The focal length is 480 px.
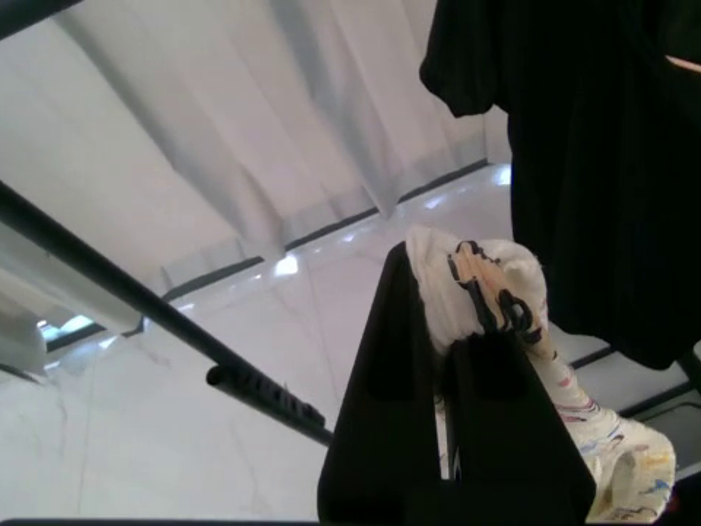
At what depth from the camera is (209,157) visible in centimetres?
127.6

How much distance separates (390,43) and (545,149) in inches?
33.00

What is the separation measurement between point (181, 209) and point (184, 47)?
0.477m

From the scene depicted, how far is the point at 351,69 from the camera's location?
1.183 metres

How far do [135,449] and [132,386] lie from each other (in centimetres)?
20.4

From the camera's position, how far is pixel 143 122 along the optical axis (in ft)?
3.764

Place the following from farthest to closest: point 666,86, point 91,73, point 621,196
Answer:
point 91,73 > point 621,196 > point 666,86

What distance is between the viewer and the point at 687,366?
976 millimetres

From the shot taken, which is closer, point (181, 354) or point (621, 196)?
point (621, 196)

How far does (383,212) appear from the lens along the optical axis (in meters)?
1.496

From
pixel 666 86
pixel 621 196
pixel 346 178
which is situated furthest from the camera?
pixel 346 178

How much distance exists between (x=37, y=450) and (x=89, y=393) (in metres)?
0.209

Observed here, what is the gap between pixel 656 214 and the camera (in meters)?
0.390

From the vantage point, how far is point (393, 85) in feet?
4.123

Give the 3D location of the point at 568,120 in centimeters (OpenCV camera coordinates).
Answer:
(19.3, -12.6, 40.4)

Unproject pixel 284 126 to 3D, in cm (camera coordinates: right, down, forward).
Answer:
(-17.0, -35.8, 125.7)

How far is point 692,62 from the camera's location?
0.969 ft

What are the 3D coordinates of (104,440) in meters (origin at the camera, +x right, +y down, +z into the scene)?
(-0.715, 0.520, 1.431)

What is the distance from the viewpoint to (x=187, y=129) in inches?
47.36

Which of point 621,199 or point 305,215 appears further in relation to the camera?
point 305,215

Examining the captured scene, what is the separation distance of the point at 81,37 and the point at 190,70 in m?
0.210

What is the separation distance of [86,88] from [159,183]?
0.971ft

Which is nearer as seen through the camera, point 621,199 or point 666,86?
point 666,86
